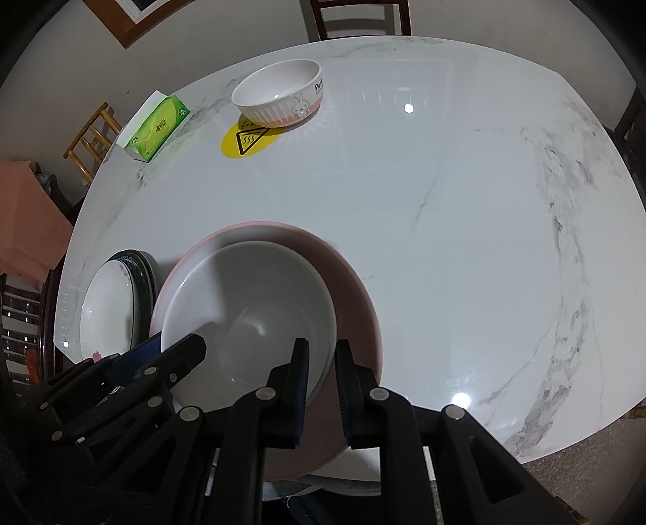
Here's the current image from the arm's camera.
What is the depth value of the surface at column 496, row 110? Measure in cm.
21.1 cm

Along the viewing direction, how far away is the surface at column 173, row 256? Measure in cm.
26.1 cm

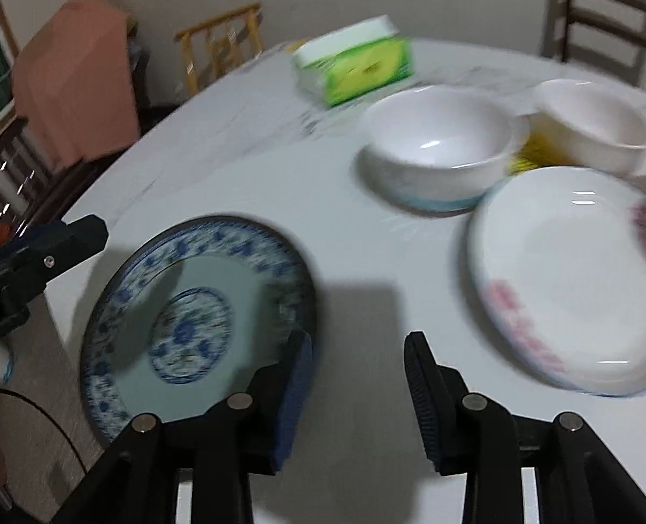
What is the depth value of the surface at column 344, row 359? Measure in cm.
18.8 cm

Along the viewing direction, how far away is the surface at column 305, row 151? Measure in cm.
32.7 cm

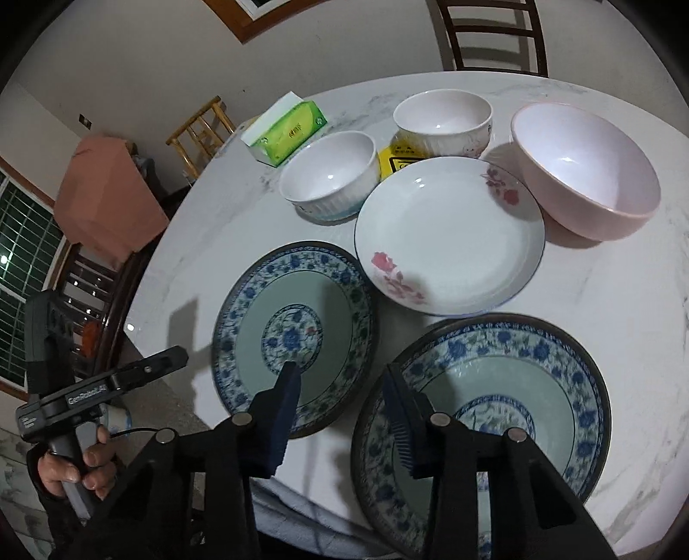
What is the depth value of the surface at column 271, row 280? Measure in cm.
29.0 cm

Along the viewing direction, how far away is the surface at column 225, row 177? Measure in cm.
51.3 cm

